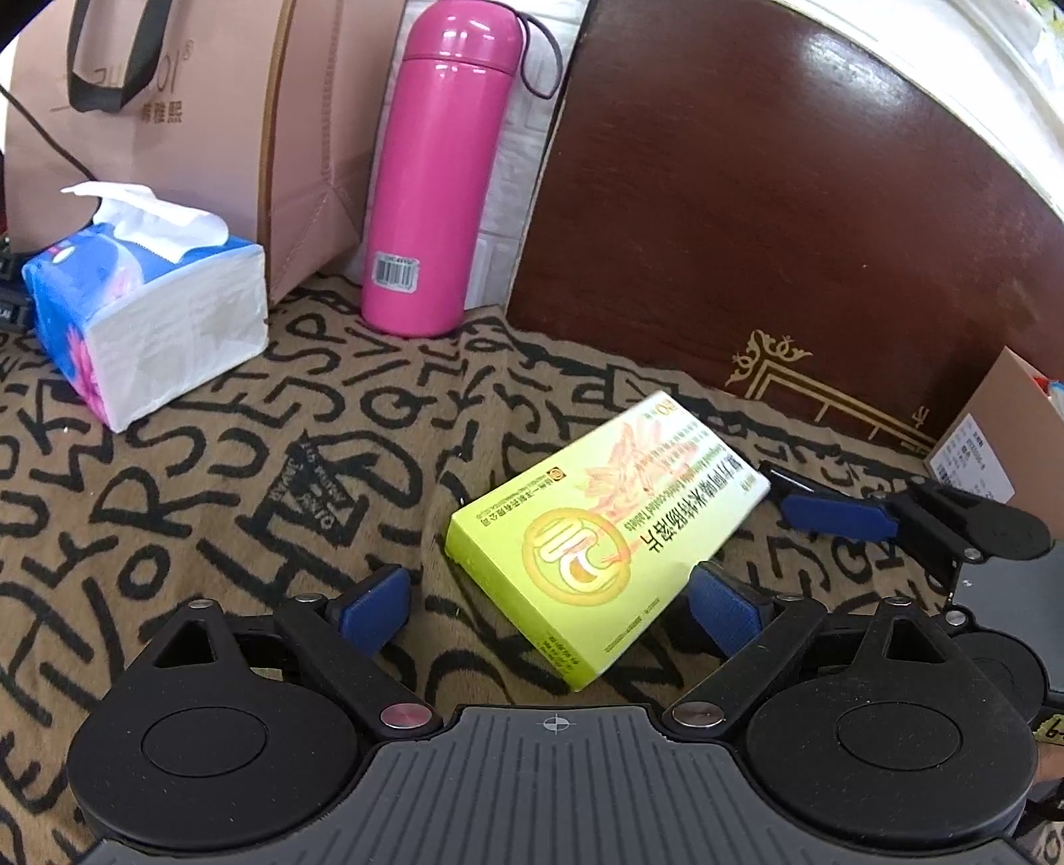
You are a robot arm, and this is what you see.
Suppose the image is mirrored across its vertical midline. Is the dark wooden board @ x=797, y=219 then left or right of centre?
Left
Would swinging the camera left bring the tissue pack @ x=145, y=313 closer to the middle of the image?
Yes
